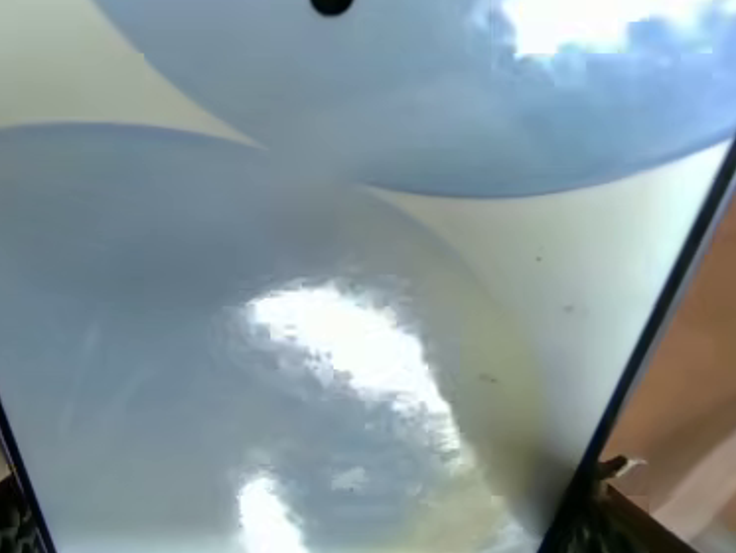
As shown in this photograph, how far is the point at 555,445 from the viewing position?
8.1 centimetres

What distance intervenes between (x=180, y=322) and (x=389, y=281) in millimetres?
21

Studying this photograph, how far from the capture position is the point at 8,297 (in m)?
0.058

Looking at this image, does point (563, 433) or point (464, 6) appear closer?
point (464, 6)

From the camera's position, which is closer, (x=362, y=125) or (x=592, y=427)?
(x=362, y=125)

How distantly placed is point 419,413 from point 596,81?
3.9cm

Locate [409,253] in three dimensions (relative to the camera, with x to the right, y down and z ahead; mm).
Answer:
(4, -2, 62)

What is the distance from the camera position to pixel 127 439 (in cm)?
7.1

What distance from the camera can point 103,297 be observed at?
6.0cm

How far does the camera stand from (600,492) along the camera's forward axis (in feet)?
0.293

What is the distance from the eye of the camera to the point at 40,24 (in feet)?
0.154

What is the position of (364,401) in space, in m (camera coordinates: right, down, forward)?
(-0.001, 0.014, 0.073)

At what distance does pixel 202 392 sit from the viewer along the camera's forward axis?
0.225 feet

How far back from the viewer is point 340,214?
0.059 m

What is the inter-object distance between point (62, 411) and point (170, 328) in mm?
18

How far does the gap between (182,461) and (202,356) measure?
1.7 cm

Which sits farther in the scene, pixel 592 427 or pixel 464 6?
pixel 592 427

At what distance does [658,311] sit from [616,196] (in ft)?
0.049

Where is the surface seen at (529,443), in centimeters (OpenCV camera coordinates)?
(1.9, 2.0, 8.1)

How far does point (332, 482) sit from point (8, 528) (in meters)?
0.042

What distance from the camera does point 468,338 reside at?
0.069 meters
